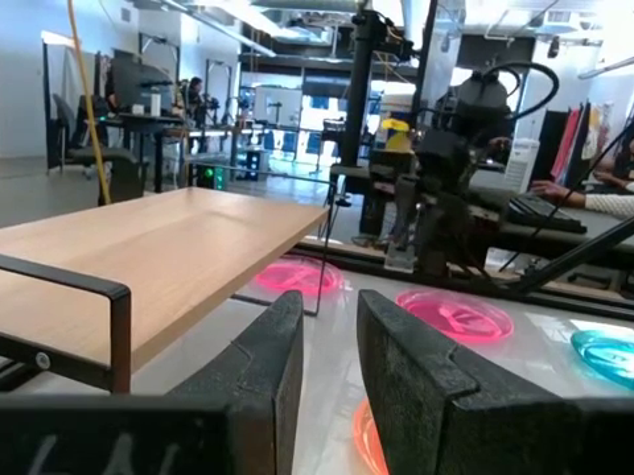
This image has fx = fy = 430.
Input: How far off is the spot at pixel <317, 52> from whoever took this picture (centimetres)? A rough figure will do.
Output: 483
Input: Where in the image can you see the shelf board?
Output: <116, 264>
